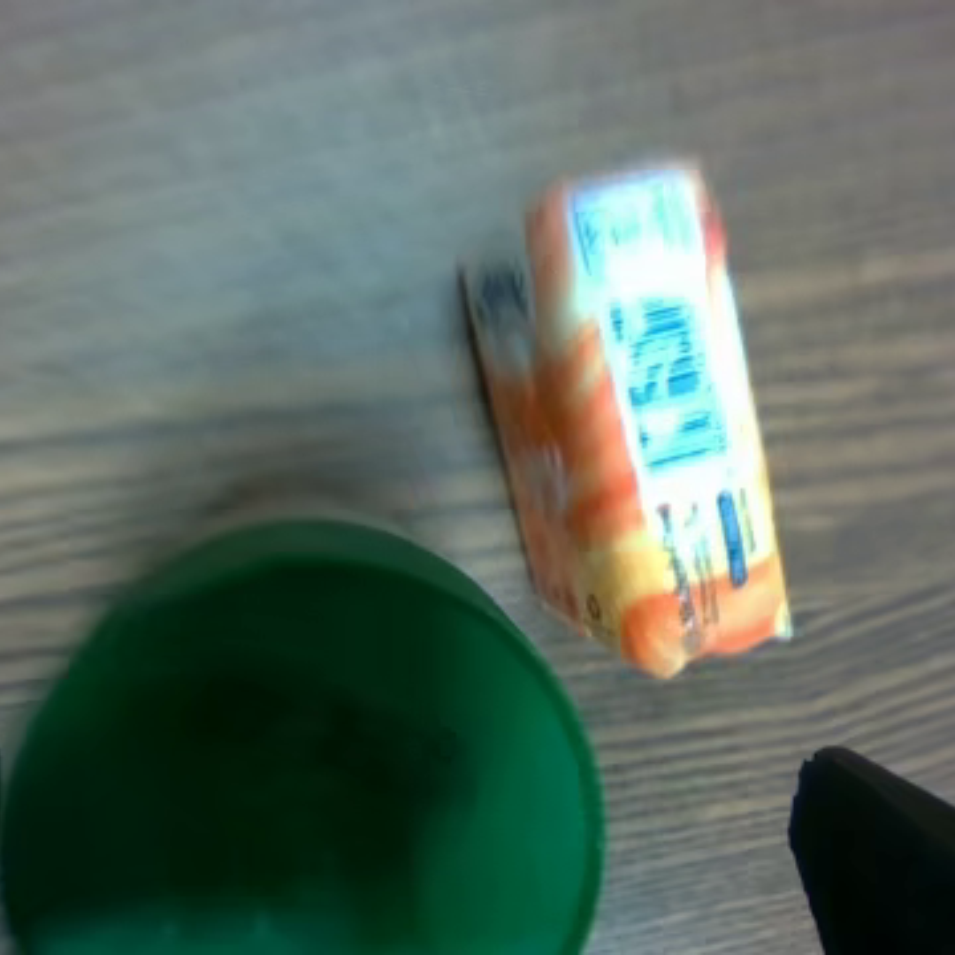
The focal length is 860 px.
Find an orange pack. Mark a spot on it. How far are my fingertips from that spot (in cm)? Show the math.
Where the fingertips would meet: pixel (399, 790), depth ≈ 9.5 cm
Orange pack: pixel (600, 314), depth ≈ 12.6 cm
Ahead = object depth - fingertip depth = 12.6 - 9.5 = 3.1 cm
Right of the fingertips ≈ 2.9 cm
Down from the fingertips ≈ -5.8 cm
Total distance = √(ahead² + right² + down²) = √(3.1² + 2.9² + (-5.8)²) = 7.2 cm
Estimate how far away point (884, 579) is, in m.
0.19
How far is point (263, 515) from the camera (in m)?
0.17
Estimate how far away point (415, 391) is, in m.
0.17
